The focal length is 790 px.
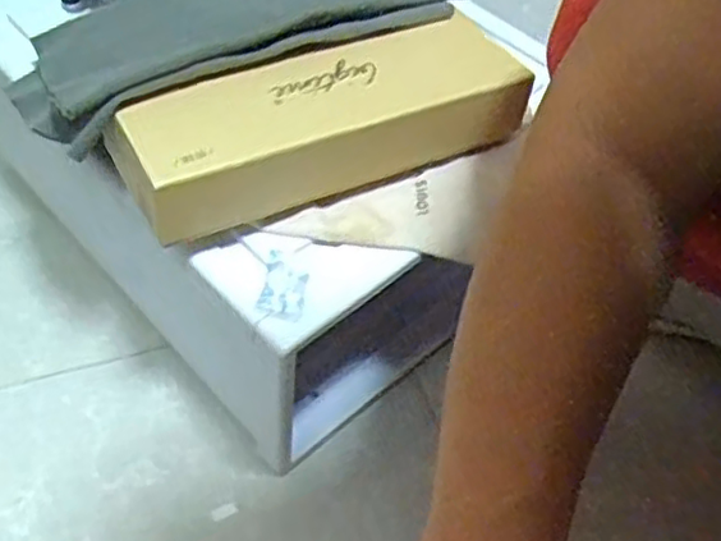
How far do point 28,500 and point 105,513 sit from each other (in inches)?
2.13

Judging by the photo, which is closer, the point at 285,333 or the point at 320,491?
the point at 285,333

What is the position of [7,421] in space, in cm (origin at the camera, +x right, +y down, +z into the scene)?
(-26.2, 11.2, 57.6)

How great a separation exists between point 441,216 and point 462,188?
0.027 m

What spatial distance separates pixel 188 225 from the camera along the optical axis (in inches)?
16.89

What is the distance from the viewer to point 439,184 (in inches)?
19.93

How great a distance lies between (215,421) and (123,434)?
6.8 cm

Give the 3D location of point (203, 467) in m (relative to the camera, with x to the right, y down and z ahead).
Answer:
(-0.113, 0.142, 0.566)

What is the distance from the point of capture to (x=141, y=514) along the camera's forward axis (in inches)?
21.51

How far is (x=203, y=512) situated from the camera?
0.549 metres

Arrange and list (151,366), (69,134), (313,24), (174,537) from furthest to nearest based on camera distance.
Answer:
1. (151,366)
2. (174,537)
3. (313,24)
4. (69,134)

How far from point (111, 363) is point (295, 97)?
27.8 cm

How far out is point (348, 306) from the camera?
0.450 m

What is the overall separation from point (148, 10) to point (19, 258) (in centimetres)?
24.7

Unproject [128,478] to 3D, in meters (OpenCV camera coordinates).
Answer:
(-0.166, 0.149, 0.560)

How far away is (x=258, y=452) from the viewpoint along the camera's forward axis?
1.847 feet

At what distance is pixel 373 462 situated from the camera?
22.80 inches

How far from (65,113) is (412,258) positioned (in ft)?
0.695

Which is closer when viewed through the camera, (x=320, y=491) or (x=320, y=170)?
(x=320, y=170)

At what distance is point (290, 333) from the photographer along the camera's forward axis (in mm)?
430

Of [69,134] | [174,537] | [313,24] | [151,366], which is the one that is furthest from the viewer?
[151,366]

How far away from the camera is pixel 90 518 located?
54.2cm

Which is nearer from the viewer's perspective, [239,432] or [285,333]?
[285,333]
